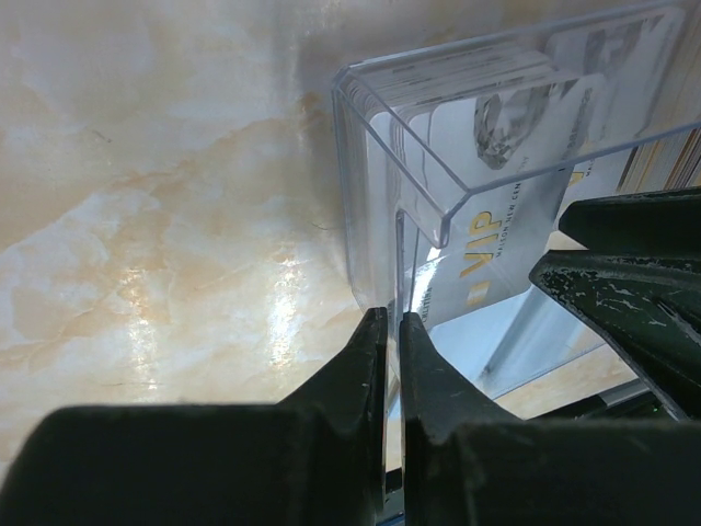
depth of the spot at pixel [277, 203]: 0.146 m
excess range of the spot at pixel [83, 304] relative to the spot at pixel [593, 423]: 0.113 m
the spot at pixel [365, 252] depth from viewpoint: 0.162 m
